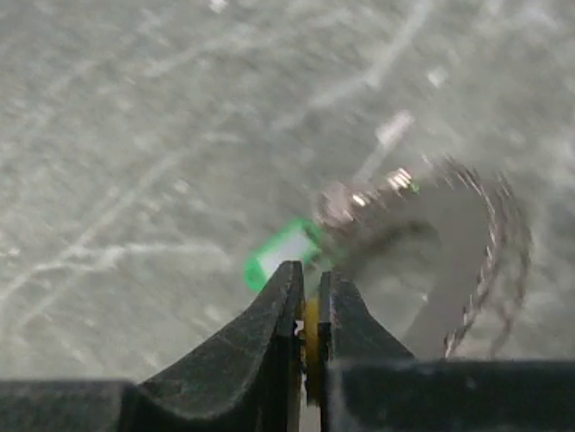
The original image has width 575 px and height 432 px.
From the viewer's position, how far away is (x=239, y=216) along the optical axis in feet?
1.129

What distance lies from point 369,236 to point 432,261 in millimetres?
35

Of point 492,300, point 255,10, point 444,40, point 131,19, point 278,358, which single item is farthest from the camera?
point 131,19

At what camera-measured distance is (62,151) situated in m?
0.446

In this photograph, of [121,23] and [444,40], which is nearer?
[444,40]

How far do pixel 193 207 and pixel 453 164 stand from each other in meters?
0.157

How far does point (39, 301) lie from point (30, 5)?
0.283 meters

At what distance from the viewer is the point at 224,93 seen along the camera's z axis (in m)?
0.384

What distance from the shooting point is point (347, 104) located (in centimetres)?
33.3

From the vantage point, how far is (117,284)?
375mm

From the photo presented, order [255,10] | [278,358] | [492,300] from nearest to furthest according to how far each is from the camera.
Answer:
[278,358] < [492,300] < [255,10]

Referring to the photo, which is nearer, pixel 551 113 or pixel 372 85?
pixel 551 113

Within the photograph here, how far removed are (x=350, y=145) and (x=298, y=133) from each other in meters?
0.036

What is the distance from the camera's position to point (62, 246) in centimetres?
41.2

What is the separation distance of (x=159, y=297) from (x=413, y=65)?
19.2cm

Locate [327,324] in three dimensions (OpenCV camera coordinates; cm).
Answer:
(0.7, 1.8, 10.0)

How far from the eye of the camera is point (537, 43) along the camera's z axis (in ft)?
0.940

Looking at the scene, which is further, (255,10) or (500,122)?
(255,10)

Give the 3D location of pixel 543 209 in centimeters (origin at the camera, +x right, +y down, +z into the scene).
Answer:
(11.3, -0.3, 26.0)

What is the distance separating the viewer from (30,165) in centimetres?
46.1

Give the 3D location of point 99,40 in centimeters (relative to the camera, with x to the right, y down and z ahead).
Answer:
(-14.2, -13.3, 47.1)

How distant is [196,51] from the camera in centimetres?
41.1

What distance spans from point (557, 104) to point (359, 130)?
0.101 m
